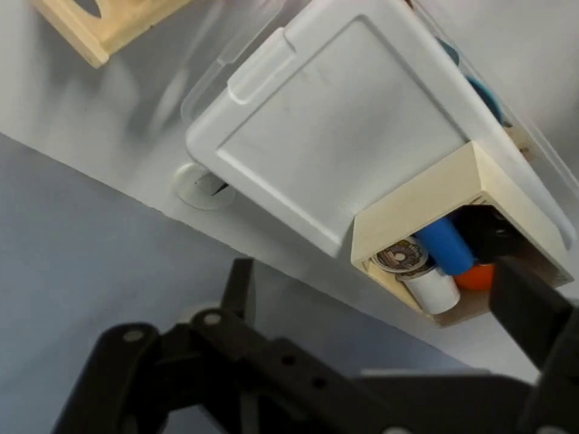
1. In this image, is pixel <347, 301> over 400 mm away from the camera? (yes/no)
Yes
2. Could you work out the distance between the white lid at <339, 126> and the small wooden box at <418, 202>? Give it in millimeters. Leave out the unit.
89
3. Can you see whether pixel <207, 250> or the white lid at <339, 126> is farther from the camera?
pixel <207, 250>
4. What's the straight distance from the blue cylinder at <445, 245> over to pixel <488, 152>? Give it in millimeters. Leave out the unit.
82
